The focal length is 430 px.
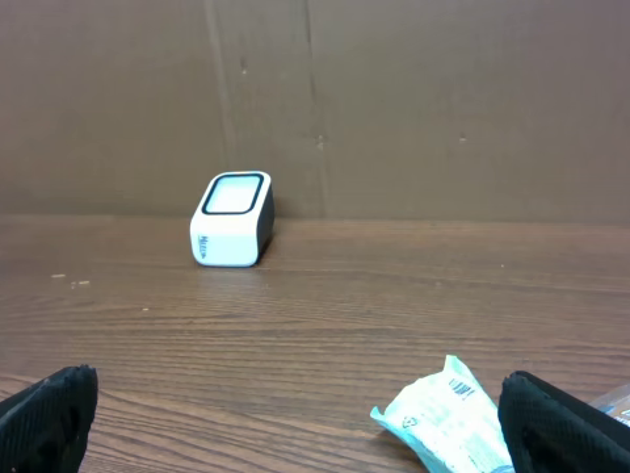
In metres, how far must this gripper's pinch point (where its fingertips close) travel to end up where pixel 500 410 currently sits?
0.046

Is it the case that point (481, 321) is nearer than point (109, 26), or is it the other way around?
point (481, 321)

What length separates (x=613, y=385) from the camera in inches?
12.75

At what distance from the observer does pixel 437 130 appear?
1.911 feet

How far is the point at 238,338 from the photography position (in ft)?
1.346

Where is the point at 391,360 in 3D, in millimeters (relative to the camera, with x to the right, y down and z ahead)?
(65, 106, 368)

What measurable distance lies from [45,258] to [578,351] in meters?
0.675

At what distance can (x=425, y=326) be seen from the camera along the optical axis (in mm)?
405

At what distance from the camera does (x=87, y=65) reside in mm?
677

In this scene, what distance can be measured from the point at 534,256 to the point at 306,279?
0.883 feet

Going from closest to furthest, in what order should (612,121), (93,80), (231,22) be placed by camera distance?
1. (612,121)
2. (231,22)
3. (93,80)

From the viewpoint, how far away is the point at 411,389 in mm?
298

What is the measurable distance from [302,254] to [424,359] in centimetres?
24.1

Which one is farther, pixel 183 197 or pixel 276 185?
pixel 183 197

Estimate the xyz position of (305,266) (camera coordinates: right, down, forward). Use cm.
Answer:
(-1.3, 3.7, 53.2)

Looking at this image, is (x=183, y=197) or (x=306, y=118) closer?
(x=306, y=118)

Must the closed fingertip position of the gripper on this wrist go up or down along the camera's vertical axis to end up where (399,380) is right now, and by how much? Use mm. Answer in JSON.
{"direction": "down", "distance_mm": 82}

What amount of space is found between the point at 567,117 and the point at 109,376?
1.937 feet

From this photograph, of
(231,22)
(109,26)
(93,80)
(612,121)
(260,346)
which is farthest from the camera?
(93,80)

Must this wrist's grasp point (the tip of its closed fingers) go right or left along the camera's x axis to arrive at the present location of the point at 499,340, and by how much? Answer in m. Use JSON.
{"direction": "right", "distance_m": 0.165}

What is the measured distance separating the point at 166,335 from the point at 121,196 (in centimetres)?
44.3

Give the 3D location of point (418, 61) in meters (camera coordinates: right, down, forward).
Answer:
(0.132, -0.226, 0.551)

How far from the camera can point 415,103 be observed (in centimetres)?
57.4

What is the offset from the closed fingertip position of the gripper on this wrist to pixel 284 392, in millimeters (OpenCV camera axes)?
(-21, 91, 249)

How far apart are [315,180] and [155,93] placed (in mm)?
292

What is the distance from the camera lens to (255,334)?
0.415 meters

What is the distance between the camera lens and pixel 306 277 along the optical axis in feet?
1.656
